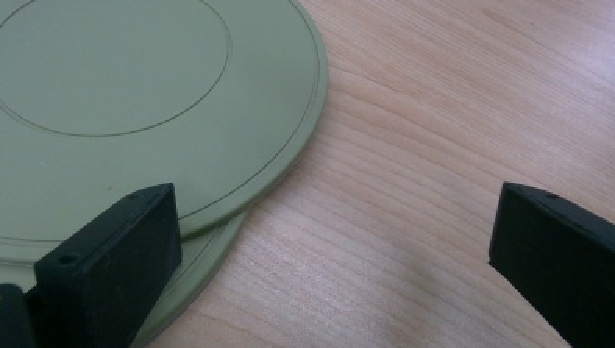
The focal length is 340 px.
Okay, how far behind the point at (159, 273) does the point at (487, 308) sit in mm? about 37 mm
Estimate the camera's range to the point at (564, 116). Report lengths in mm. about 163 mm
Say which is nearer to the lens: the point at (561, 298) or the point at (78, 35). the point at (561, 298)
Please tell me whether the point at (88, 33) or the point at (75, 242) is farther from the camera. the point at (88, 33)
what's the real distance the point at (487, 308) to the point at (159, 273)
Report lengths in mm. about 104 mm
Let me check the distance from the point at (88, 33) to the point at (75, 242). Report lengths in mm. about 84 mm
